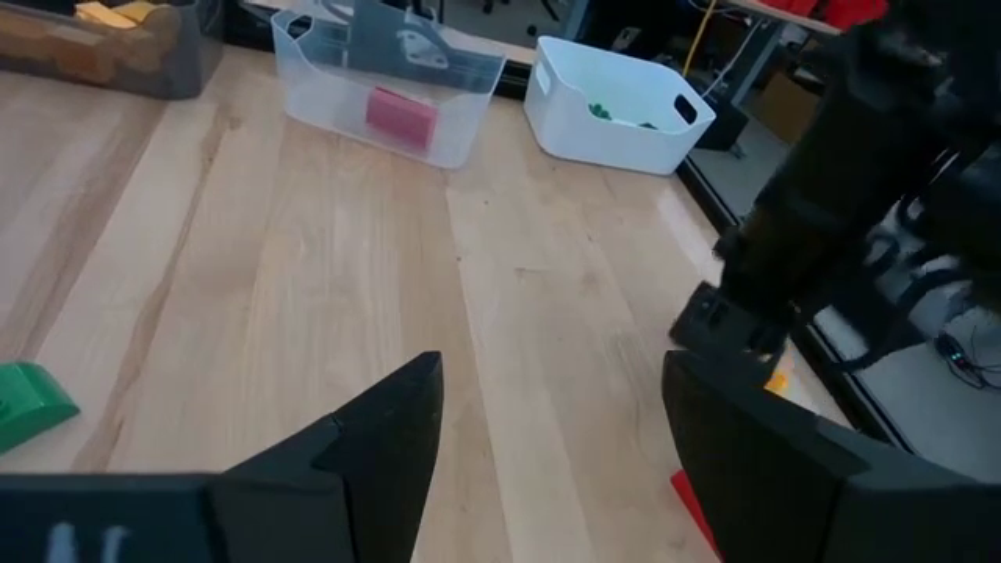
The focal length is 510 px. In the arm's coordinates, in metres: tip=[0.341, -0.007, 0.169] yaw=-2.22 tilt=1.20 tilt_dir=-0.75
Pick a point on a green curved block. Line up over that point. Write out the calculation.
Green curved block: at (36, 404)
Where the gripper would land: below the picture
Offset right in the picture ≈ -0.176 m
Offset up in the picture ≈ 0.051 m
Picture right, in the arm's axes = (cos(yaw), sin(yaw)) = (cos(-2.22), sin(-2.22)) = (-0.605, -0.797)
Picture up, in the arm's axes = (-sin(yaw), cos(yaw)) = (0.797, -0.605)
Move = offset right × picture right + offset up × picture up = -0.176 × (-0.605, -0.797) + 0.051 × (0.797, -0.605) = (0.147, 0.109) m
Target = tip + move = (0.341, -0.007) + (0.147, 0.109) = (0.488, 0.102) m
Length of the move = √(0.147² + 0.109²) = 0.183 m
Lined up before moving (within 0.02 m)? 0.183 ≥ 0.02, so no
